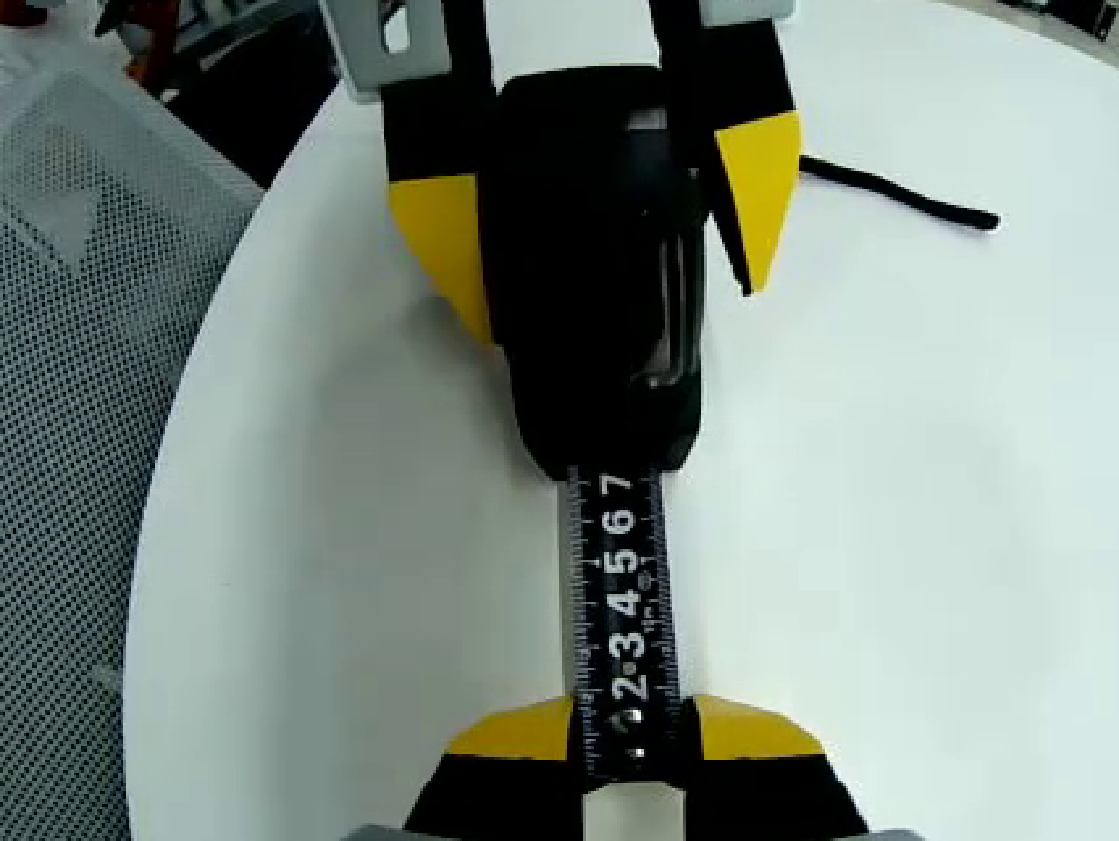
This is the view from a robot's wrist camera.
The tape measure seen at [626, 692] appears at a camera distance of 113 mm.
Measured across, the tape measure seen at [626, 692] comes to 23 mm.
